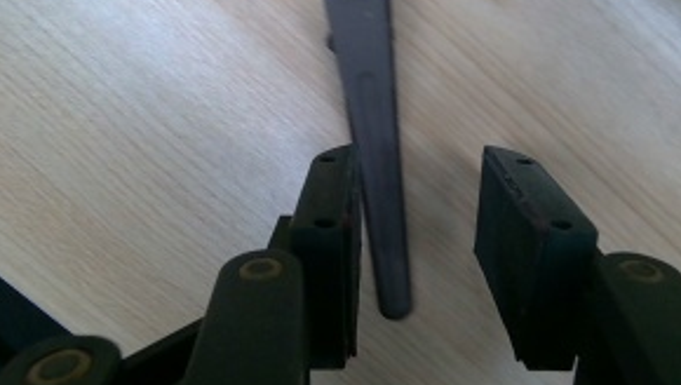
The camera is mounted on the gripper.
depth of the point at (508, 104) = 11.0 centimeters
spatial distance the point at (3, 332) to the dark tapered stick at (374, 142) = 15.2 centimeters
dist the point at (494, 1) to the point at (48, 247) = 12.3 centimeters
